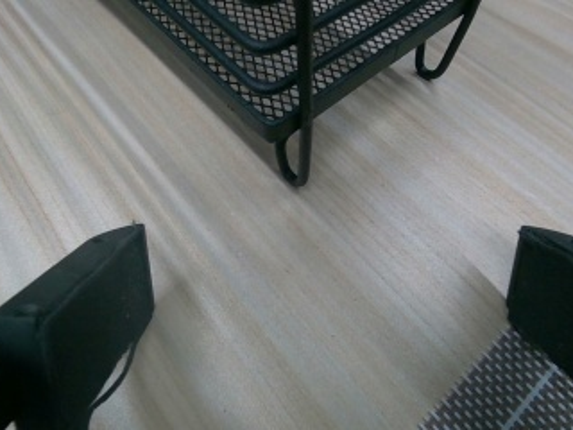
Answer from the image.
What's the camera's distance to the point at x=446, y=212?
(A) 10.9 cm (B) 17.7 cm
A
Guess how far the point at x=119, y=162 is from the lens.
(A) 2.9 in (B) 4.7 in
B
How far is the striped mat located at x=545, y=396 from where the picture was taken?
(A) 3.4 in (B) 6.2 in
A
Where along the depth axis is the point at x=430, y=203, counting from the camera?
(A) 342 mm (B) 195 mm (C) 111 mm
C
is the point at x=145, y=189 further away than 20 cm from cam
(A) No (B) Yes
A
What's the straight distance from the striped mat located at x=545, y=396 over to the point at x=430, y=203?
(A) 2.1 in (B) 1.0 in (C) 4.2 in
A
